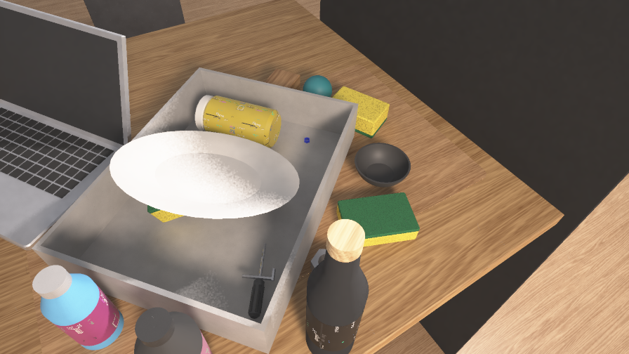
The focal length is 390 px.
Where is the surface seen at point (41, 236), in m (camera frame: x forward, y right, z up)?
(0.556, -0.386, -0.084)

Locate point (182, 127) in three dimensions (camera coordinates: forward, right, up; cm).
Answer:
(70.6, -23.6, 8.9)

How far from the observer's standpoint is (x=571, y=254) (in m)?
1.639

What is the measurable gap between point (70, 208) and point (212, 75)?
332mm

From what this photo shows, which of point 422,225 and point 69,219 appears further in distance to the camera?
point 422,225

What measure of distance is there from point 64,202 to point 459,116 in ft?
2.523

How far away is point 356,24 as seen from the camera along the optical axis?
105.6cm

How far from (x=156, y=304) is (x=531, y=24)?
707mm

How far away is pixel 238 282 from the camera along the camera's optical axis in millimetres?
525

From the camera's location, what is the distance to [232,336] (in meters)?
0.463

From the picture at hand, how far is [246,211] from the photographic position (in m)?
0.458

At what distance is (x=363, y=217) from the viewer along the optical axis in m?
0.568

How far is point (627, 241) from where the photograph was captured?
1.689 metres

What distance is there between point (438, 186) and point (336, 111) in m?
0.213

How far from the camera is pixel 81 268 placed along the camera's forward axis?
463 mm

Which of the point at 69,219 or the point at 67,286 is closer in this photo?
the point at 67,286

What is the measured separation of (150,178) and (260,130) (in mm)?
204

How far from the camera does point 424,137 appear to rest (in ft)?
2.372

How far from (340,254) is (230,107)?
420mm

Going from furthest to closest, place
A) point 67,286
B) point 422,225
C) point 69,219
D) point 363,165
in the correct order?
1. point 363,165
2. point 422,225
3. point 69,219
4. point 67,286

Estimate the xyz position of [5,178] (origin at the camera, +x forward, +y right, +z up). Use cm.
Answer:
(61.8, -48.6, -0.3)

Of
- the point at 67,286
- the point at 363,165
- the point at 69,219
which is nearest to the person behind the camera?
the point at 67,286

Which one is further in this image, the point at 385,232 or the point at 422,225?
the point at 422,225
